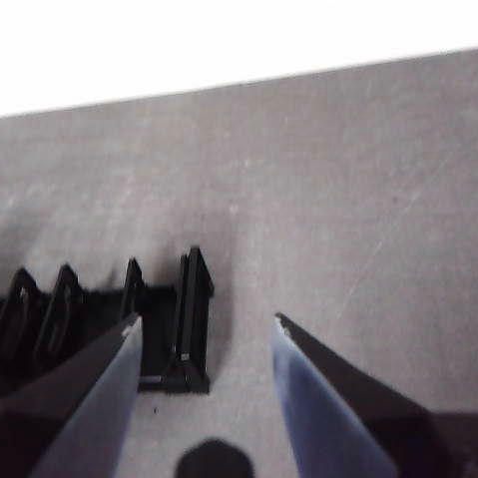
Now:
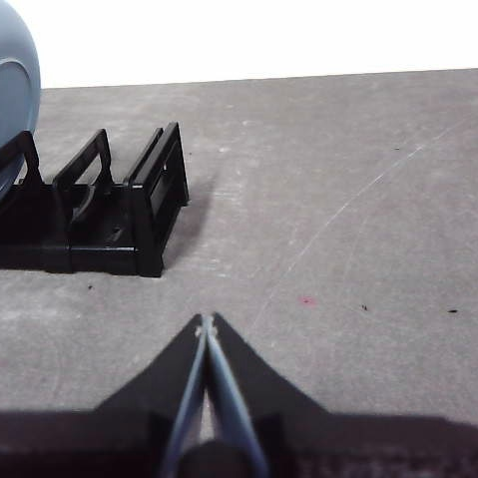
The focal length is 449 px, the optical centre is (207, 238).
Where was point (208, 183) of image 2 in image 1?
[227, 262]
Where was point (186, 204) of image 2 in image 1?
[212, 295]
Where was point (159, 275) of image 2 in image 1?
[208, 392]
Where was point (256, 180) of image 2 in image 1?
[270, 255]
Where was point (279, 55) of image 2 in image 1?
[268, 55]
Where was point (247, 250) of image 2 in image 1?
hidden
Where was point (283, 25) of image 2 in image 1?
[270, 27]
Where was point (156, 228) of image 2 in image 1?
[201, 362]
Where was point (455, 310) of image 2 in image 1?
hidden
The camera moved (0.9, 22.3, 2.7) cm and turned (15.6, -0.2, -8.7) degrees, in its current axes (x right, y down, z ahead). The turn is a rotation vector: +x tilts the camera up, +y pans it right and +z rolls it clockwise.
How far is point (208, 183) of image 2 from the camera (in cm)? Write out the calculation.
Same point in image 1: (227, 262)
Lens distortion: small
Without the rotation = (227, 262) rotated by (-15.6, 0.2, 8.7) degrees = (216, 392)
Disparity in y = 392 − 183 = 209 px
Pixels from centre = 392 − 238 = 154 px
Depth = (focal length × move down − pixels from centre × move ahead) ÷ disparity = (449 × 22.3 − 154 × 2.7) ÷ 209 = (10012.7 − 415.8) ÷ 209 = 9596.9 ÷ 209 = 45.9 cm
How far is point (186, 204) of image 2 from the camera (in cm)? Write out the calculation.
Same point in image 1: (212, 295)
Lens distortion: small
Without the rotation = (212, 295) rotated by (-15.6, 0.2, 8.7) degrees = (195, 427)
Disparity in y = 427 − 204 = 223 px
Pixels from centre = 427 − 238 = 189 px
Depth = (focal length × move down − pixels from centre × move ahead) ÷ disparity = (449 × 22.3 − 189 × 2.7) ÷ 223 = (10012.7 − 510.3) ÷ 223 = 9502.4 ÷ 223 = 42.6 cm
